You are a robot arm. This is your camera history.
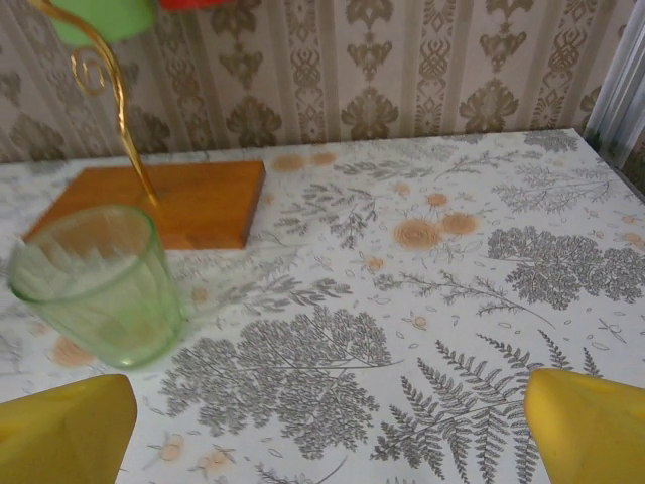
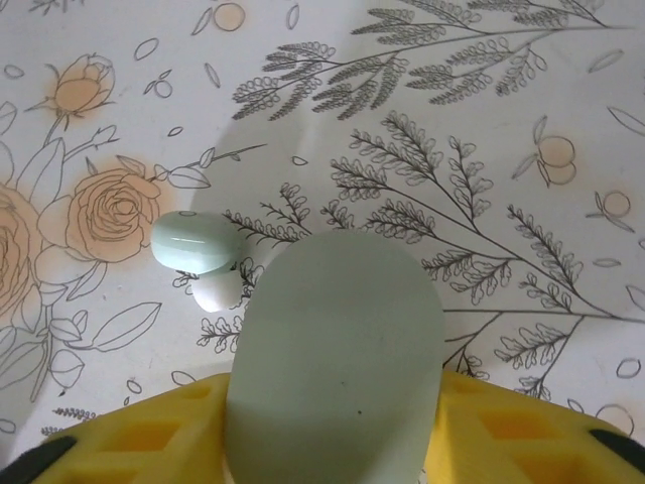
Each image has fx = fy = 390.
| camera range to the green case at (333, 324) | 8 centimeters |
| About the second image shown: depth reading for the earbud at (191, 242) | 9 centimeters |
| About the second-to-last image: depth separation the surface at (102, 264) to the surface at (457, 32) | 14 centimeters |
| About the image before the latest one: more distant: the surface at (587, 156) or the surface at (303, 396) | the surface at (587, 156) |
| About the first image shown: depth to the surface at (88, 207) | 39 centimeters |
